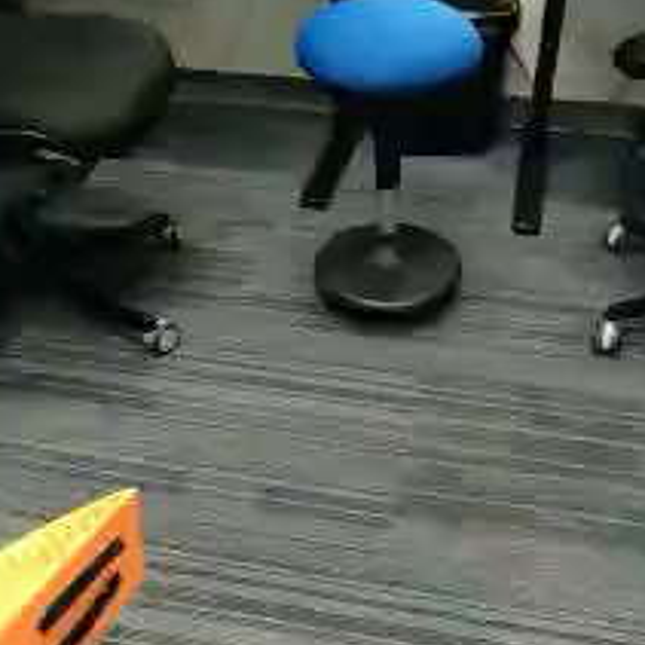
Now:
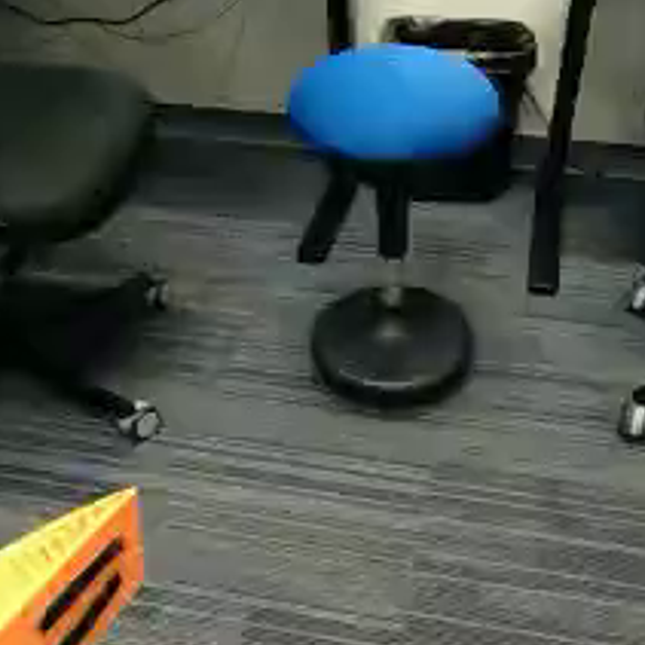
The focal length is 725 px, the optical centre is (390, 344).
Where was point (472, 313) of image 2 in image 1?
[461, 248]
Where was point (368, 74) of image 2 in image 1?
[368, 16]
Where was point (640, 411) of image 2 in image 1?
[610, 327]
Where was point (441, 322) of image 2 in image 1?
[433, 252]
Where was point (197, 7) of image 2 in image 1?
out of view
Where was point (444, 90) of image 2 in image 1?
[436, 31]
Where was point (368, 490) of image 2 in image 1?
[366, 393]
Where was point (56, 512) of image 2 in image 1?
[89, 411]
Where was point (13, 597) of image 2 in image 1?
on the gripper
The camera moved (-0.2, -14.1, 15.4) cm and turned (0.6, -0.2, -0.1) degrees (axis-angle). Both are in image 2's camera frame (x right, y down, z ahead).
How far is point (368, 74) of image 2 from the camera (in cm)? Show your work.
Same point in image 1: (368, 16)
Lens distortion: small
With the camera's turn undone = (368, 16) rotated by (-0.6, 0.2, 0.1) degrees = (371, 25)
Shift in y = 25 − 74 = -49 px
Pixels from centre = 25 − 344 = -319 px
Depth = (focal length × move down − pixels from centre × move ahead) / shift = (725 × (-14.1) − (-319) × 15.4) / (-49) = (-10222.5 − (-4912.6)) / (-49) = -5309.9 / (-49) = 108.4 cm
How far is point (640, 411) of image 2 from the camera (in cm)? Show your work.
Same point in image 1: (610, 327)
Lens distortion: small
With the camera's turn undone = (610, 327) rotated by (-0.6, 0.2, 0.1) degrees = (613, 335)
Shift in y = 335 − 411 = -76 px
Pixels from centre = 335 − 344 = -9 px
Depth = (focal length × move down − pixels from centre × move ahead) / shift = (725 × (-14.1) − (-9) × 15.4) / (-76) = (-10222.5 − (-138.6)) / (-76) = -10083.9 / (-76) = 132.7 cm
